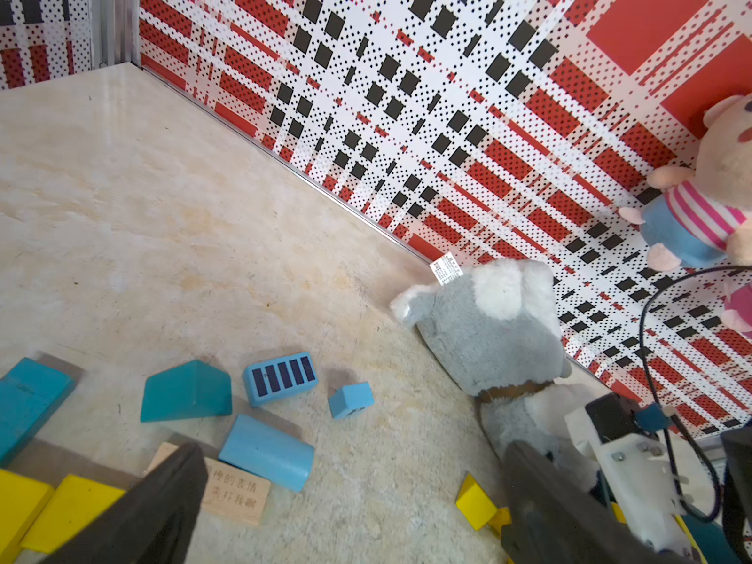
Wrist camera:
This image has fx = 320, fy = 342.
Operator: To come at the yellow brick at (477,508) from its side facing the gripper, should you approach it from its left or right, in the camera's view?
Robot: left
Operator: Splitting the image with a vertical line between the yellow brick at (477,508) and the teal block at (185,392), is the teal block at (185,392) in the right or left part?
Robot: left
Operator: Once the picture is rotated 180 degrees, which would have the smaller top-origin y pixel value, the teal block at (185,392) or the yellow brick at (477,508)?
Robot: the yellow brick
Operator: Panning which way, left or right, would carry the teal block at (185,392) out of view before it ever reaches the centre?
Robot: right
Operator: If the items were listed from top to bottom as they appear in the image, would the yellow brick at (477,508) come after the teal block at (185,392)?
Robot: yes
